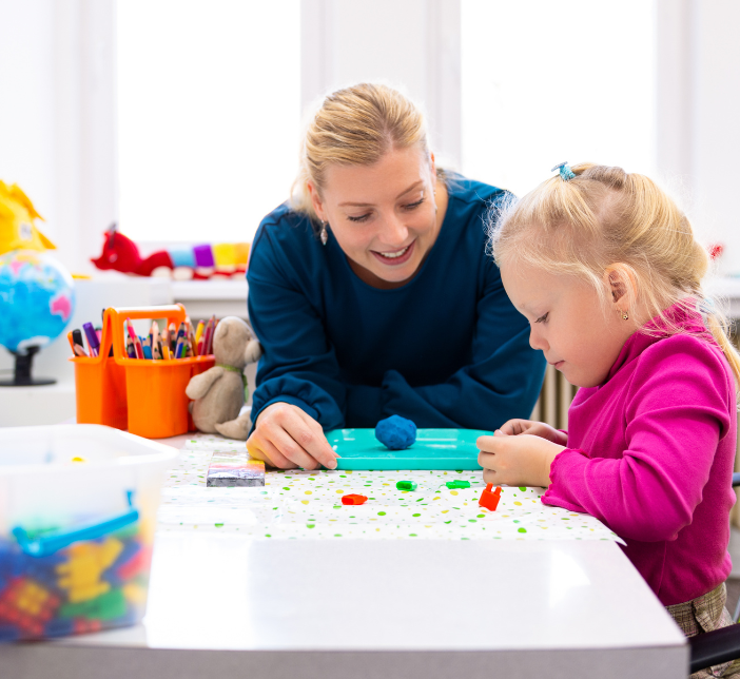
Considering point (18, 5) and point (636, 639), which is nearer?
point (636, 639)

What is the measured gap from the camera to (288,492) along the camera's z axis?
78cm

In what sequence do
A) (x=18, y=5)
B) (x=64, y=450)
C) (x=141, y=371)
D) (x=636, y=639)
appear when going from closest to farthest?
1. (x=636, y=639)
2. (x=64, y=450)
3. (x=141, y=371)
4. (x=18, y=5)

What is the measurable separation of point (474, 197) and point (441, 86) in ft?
3.77

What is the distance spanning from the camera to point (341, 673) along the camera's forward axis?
438 mm

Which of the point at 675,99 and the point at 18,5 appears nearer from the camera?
the point at 18,5

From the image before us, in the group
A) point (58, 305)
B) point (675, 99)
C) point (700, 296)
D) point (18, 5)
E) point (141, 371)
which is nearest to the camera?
point (700, 296)

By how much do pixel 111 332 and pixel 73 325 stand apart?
55 cm

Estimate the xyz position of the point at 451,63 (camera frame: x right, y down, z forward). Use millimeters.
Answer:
(245, -828, 2258)

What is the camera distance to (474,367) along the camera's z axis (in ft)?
3.86

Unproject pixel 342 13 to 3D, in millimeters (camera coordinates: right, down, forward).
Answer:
(-81, -949, 2186)

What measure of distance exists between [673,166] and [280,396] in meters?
1.75

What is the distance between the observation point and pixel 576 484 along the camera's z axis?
2.36 ft

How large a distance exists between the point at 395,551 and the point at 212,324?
2.31 ft

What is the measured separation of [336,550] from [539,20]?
6.99 ft

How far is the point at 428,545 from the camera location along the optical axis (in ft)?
2.02

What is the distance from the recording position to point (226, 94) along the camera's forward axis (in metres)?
2.33

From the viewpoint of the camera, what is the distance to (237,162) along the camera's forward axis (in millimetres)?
2348

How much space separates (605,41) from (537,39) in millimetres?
213

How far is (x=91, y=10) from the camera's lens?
226 centimetres

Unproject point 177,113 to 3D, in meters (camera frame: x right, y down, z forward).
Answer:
(-0.60, -0.70, 2.33)

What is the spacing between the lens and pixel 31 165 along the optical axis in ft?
6.61

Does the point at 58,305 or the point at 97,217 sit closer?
the point at 58,305
